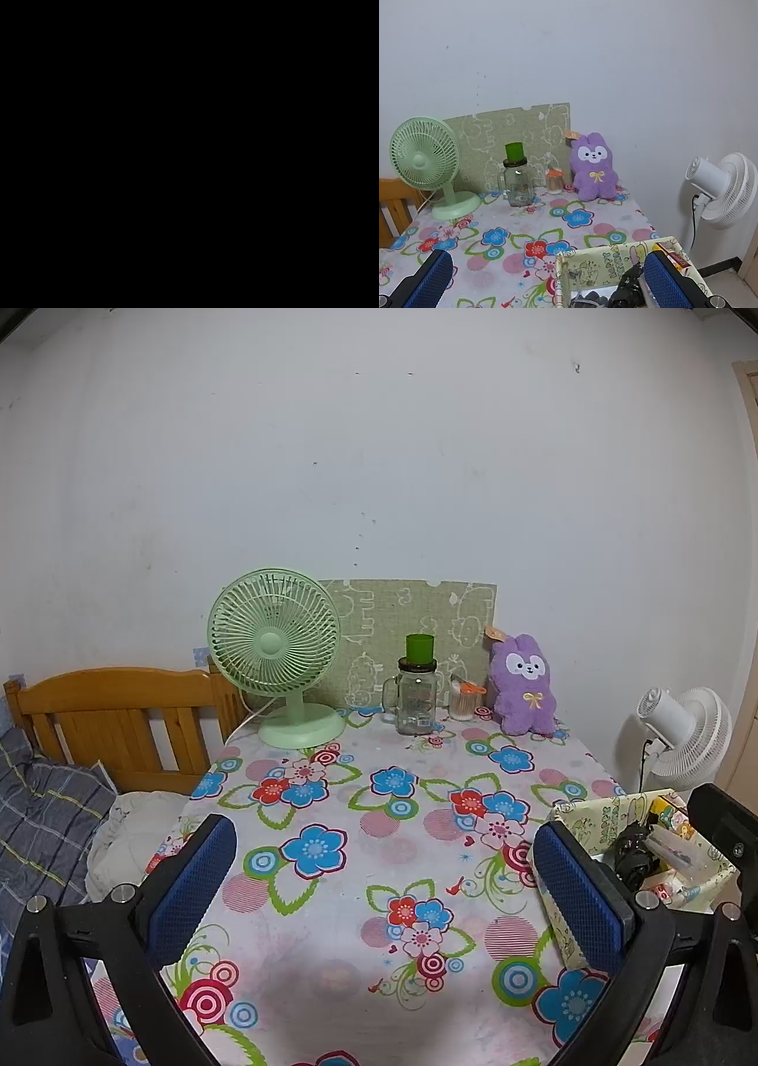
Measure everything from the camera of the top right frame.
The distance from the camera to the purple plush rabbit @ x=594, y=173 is 67.5 cm.
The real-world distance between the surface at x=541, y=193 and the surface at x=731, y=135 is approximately 83.9 cm.
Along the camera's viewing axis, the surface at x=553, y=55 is 69.8 cm out.
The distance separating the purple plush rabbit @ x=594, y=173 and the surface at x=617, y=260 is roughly 36.6 cm.
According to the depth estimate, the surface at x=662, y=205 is 88.0 cm from the camera.
